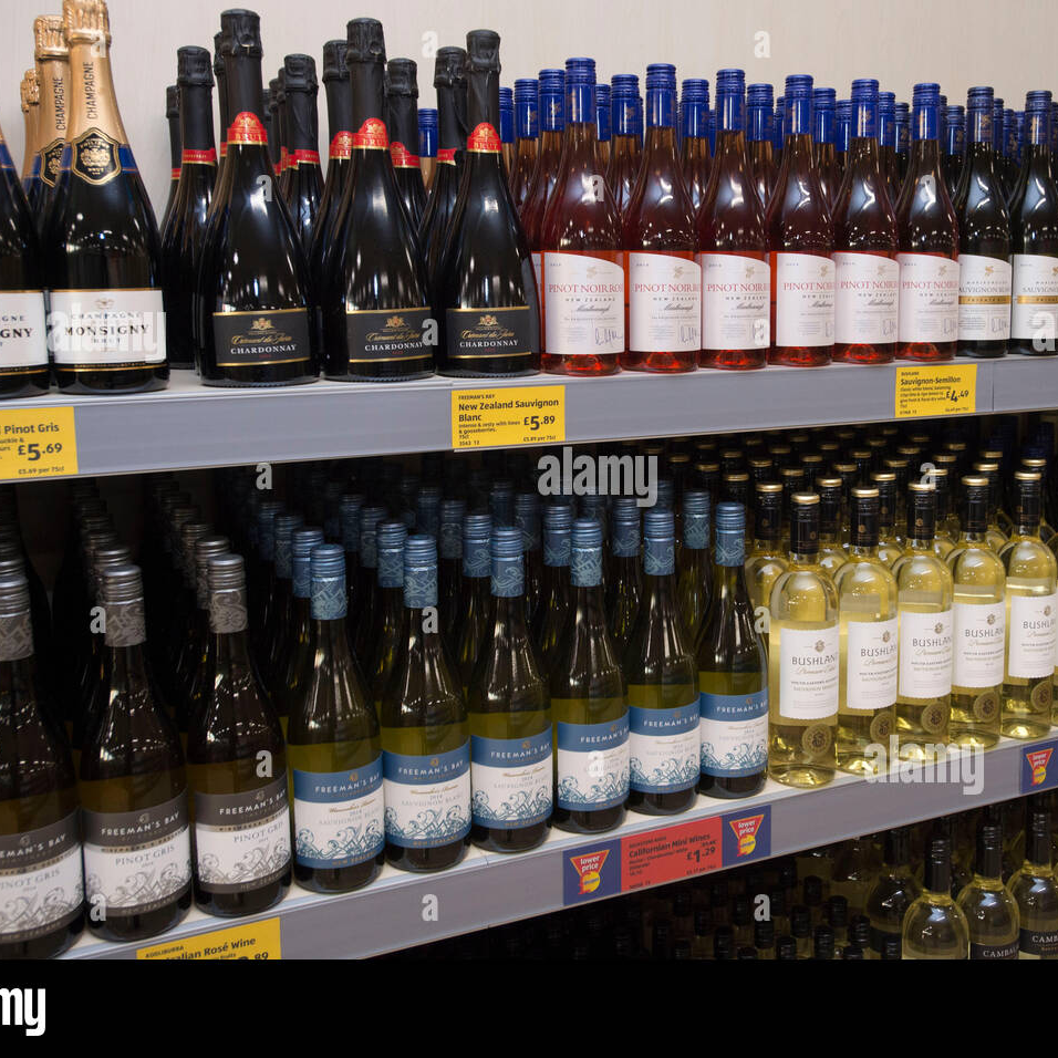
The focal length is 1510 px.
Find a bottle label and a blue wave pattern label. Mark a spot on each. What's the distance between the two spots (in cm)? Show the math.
Bottle label: pixel (22, 880), depth ≈ 104.9 cm
Blue wave pattern label: pixel (339, 817), depth ≈ 114.7 cm
Offset across the image ≈ 20.4 cm
Depth offset = 114.7 - 104.9 = 9.8 cm
Total distance = √(offset across the image² + depth offset²) = √(20.4² + 9.8²) = 22.6 cm
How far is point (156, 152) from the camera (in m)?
1.43
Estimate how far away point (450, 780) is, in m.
1.18
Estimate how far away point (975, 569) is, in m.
1.43
